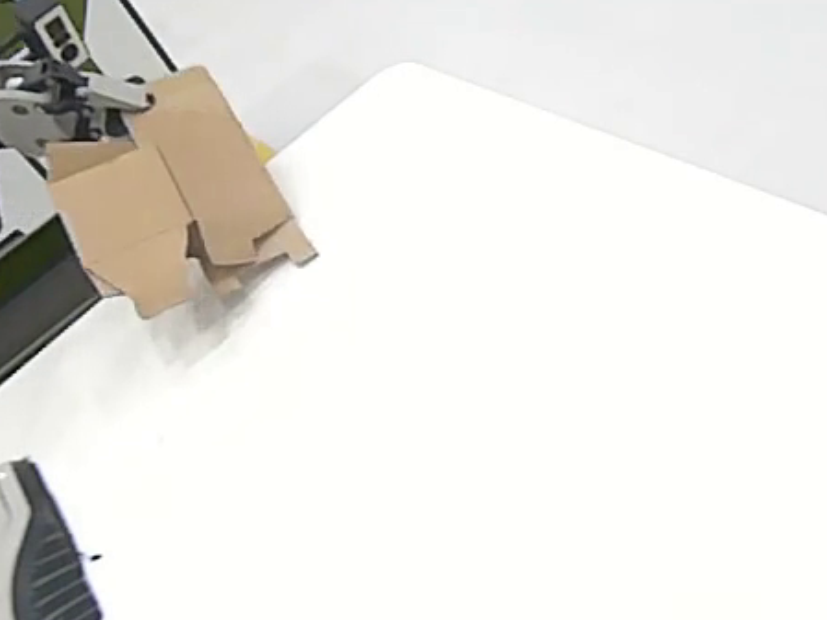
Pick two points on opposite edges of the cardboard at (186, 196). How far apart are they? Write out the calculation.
Physical size ≈ 14.7 cm
Opposite edges: (80, 253), (262, 156)
Size in pixels = √((262 - 80)² + (253 - 156)²) = 206 px
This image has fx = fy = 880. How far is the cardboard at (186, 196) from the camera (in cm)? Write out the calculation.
Distance = focal length · physical size / size in pixels = 880 · 14.7 / 206 = 62.8 cm
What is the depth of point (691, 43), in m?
1.683
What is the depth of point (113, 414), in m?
0.604
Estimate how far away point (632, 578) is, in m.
0.364
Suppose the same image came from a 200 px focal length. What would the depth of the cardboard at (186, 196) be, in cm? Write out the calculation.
Distance = focal length · physical size / size in pixels = 200 · 14.7 / 206 = 14.3 cm
